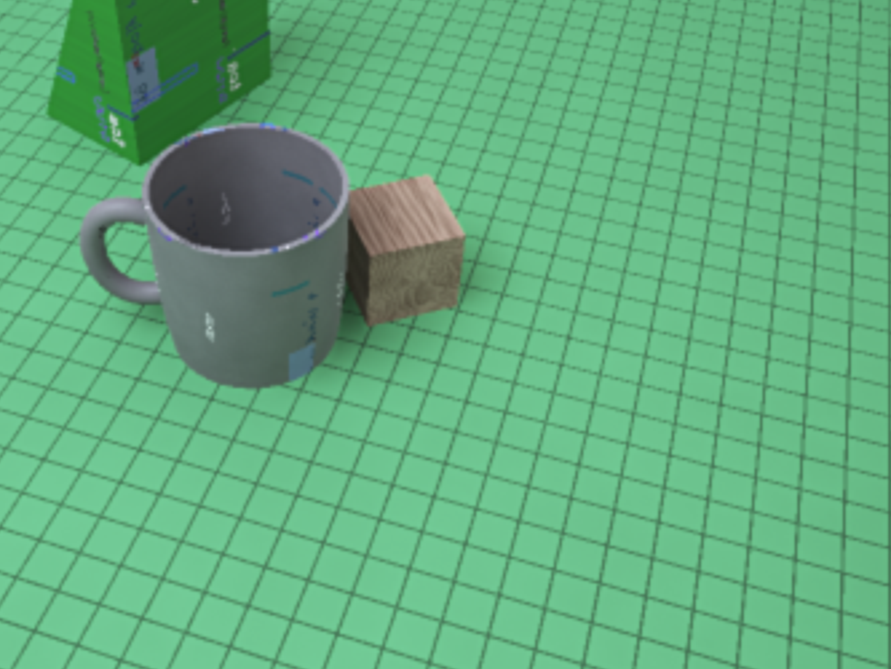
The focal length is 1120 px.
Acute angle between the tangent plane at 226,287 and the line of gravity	1 degree
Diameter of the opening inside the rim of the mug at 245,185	72 millimetres
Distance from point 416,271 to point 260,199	72 millimetres
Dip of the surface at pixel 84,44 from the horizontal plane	90 degrees
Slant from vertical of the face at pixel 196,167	0 degrees
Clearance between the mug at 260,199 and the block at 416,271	7 millimetres
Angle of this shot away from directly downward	43 degrees
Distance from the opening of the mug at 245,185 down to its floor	72 millimetres
